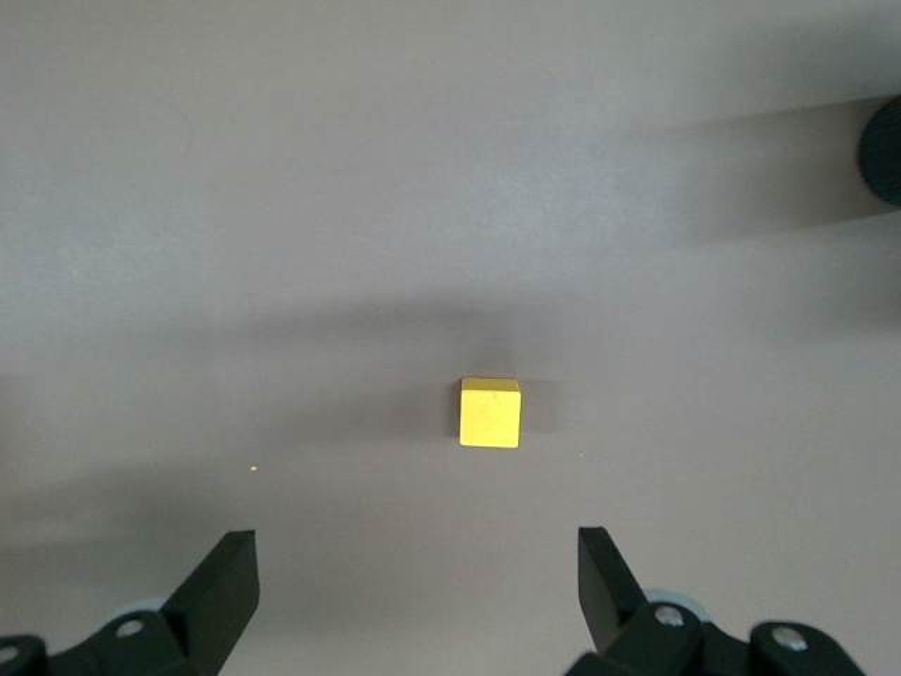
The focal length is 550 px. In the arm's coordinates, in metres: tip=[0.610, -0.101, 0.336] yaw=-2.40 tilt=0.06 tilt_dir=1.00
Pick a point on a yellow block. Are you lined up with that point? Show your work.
Yellow block: pixel (489, 400)
Where the gripper would land: (460, 356)
Offset right in the image: about 0.025 m
Offset up in the image: about -0.029 m
Image right, in the arm's axes = (cos(yaw), sin(yaw)) = (cos(-2.40), sin(-2.40)) = (-0.737, -0.675)
Image up, in the arm's axes = (-sin(yaw), cos(yaw)) = (0.675, -0.737)
Move = offset right * image right + offset up * image up = 0.025 * (-0.737, -0.675) + (-0.029) * (0.675, -0.737) = (-0.038, 0.004) m
Target = tip + move = (0.610, -0.101) + (-0.038, 0.004) = (0.572, -0.097) m
Length of the move = sqrt((-0.038)^2 + 0.004^2) = 0.038 m
Lined up (within 0.02 m)? 0.038 >= 0.02, so no
